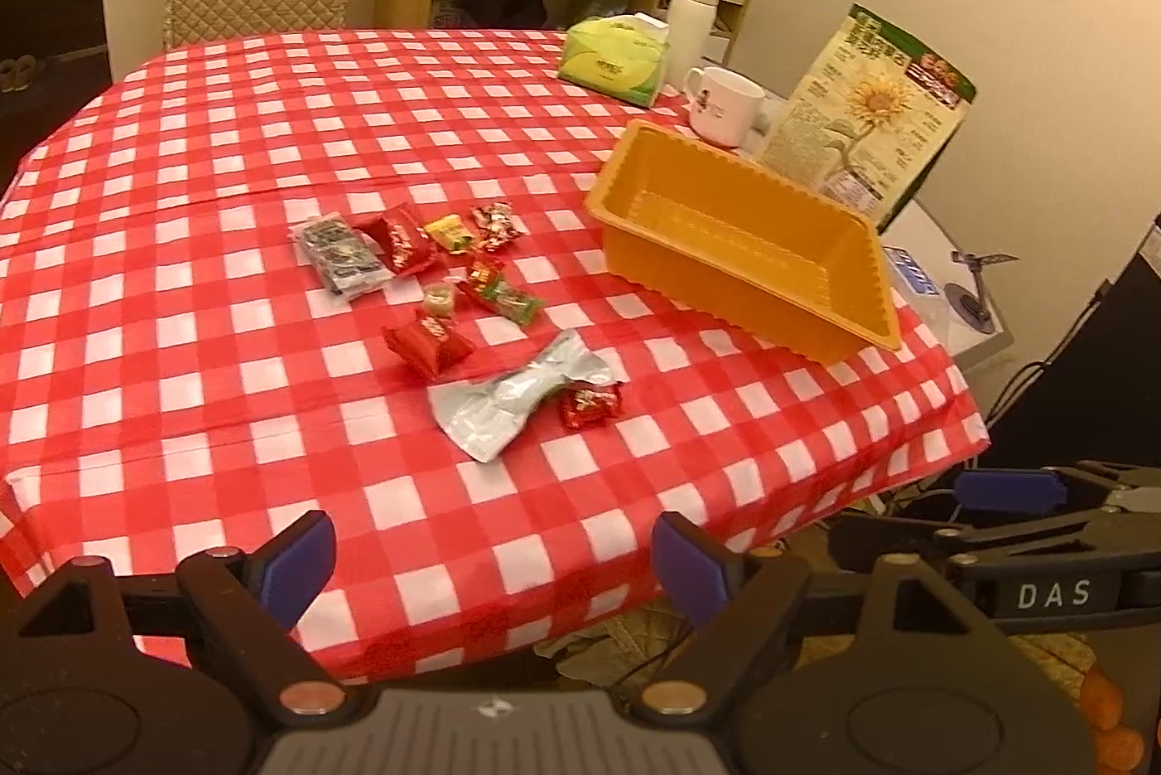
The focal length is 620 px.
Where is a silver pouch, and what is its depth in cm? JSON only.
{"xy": [514, 396], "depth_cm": 38.0}
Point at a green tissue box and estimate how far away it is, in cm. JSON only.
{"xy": [613, 57], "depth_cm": 73.4}
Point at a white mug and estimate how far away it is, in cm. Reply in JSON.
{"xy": [720, 104], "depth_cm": 69.6}
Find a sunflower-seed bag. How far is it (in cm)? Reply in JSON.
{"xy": [870, 111], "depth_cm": 57.8}
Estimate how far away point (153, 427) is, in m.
0.339
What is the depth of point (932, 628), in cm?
7.0
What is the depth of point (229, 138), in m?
0.566
